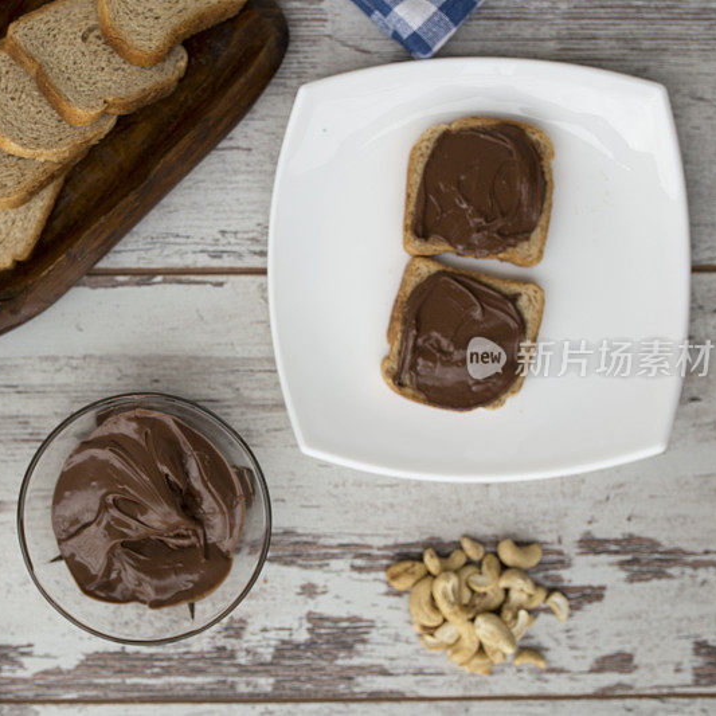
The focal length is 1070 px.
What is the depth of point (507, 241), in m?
0.590
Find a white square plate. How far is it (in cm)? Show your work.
Pixel: (575, 272)
Opposite edges: (273, 304), (688, 227)
Size in pixels = sqrt((688 - 273)^2 + (304 - 227)^2) = 422 px
Actual size: about 24.1 cm
Depth = focal length * actual size / size in pixels = 1070 * 24.1 / 422 = 61.1 cm
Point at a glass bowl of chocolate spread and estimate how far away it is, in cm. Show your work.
Pixel: (144, 519)
Opposite edges: (20, 500), (270, 538)
Size in pixels = sqrt((270 - 20)^2 + (538 - 500)^2) = 253 px
Actual size: about 13.4 cm
Depth = focal length * actual size / size in pixels = 1070 * 13.4 / 253 = 56.7 cm
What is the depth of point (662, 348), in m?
0.607
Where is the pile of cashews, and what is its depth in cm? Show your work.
Pixel: (477, 602)
Opposite edges: (387, 580), (566, 621)
Size in pixels = sqrt((566 - 387)^2 + (621 - 580)^2) = 184 px
Actual size: about 10.7 cm
Depth = focal length * actual size / size in pixels = 1070 * 10.7 / 184 = 62.2 cm
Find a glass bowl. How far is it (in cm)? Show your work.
Pixel: (136, 613)
Opposite edges: (18, 511), (267, 548)
Size in pixels = sqrt((267 - 18)^2 + (548 - 511)^2) = 252 px
Actual size: about 13.8 cm
Depth = focal length * actual size / size in pixels = 1070 * 13.8 / 252 = 58.6 cm
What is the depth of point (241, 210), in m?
0.621
